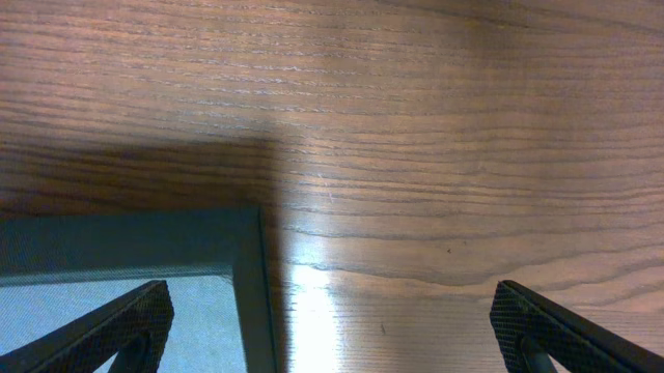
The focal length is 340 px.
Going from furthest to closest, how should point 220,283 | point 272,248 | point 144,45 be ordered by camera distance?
point 272,248
point 144,45
point 220,283

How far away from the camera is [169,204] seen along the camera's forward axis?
224mm

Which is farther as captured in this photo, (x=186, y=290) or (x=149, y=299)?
(x=186, y=290)

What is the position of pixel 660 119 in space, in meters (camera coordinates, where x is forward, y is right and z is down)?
(0.218, 0.216, -0.043)

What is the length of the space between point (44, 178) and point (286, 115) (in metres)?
0.163

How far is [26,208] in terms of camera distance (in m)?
0.221

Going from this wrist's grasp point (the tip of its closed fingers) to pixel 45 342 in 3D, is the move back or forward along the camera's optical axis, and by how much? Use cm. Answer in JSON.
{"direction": "back", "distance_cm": 3.0}

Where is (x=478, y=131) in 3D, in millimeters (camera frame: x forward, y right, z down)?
(216, 97, -35)

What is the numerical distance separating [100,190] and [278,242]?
12.2 centimetres

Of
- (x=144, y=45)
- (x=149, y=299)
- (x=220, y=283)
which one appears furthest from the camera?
(x=144, y=45)

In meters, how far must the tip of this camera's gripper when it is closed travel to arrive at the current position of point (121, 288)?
0.109

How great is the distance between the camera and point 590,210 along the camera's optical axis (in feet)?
0.769

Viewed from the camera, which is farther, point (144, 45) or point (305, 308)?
point (305, 308)

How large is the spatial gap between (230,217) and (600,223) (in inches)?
10.07

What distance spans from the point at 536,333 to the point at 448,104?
0.530 feet

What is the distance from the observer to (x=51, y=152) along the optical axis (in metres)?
0.211

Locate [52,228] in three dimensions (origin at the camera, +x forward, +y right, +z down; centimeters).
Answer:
(20.3, -16.9, 2.6)

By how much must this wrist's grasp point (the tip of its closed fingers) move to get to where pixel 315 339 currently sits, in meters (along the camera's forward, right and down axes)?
(0.162, -0.010, 0.083)

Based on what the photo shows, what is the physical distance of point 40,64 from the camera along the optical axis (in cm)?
19.7

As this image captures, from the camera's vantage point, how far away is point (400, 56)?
0.202 metres

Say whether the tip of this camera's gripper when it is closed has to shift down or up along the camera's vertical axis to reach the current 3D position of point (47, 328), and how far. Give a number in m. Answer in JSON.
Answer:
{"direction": "down", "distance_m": 0.032}

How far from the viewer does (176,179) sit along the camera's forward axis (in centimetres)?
21.9

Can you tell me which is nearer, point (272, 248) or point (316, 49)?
point (316, 49)

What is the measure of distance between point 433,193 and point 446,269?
61mm

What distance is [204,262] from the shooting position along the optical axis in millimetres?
153

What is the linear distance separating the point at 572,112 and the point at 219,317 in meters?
0.241

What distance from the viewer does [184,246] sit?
171 millimetres
